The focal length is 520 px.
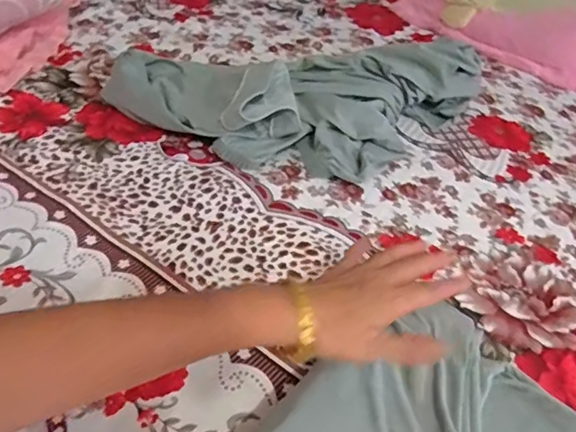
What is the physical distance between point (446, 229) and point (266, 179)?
208 mm

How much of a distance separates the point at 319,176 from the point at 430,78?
20.7 centimetres

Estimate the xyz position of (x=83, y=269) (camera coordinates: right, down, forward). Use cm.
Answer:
(-18.9, 5.0, 48.1)

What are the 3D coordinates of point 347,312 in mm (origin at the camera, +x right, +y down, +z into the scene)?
(40, 65, 351)

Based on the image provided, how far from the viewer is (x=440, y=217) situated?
1.906 feet

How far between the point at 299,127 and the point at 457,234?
0.211 m

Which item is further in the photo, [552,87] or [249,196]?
[552,87]

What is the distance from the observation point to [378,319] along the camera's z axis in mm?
358

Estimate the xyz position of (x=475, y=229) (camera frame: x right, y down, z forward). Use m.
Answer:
(0.207, 0.015, 0.575)

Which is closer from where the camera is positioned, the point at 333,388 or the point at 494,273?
the point at 333,388

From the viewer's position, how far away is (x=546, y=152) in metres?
0.680

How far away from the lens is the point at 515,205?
607mm

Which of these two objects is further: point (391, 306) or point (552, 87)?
point (552, 87)

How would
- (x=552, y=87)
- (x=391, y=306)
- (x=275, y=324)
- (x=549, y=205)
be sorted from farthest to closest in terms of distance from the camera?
(x=552, y=87) → (x=549, y=205) → (x=391, y=306) → (x=275, y=324)

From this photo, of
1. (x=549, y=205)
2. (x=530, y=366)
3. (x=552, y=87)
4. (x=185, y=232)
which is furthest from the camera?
(x=552, y=87)

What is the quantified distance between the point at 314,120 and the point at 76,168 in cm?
27.2

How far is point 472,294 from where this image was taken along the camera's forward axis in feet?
1.682

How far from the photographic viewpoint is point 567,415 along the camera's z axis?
1.354 feet

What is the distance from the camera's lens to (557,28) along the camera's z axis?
843 millimetres

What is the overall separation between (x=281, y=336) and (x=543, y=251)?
1.180ft

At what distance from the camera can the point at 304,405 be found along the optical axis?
14.45 inches

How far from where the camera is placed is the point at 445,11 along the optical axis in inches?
34.83

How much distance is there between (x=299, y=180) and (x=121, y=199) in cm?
19.5
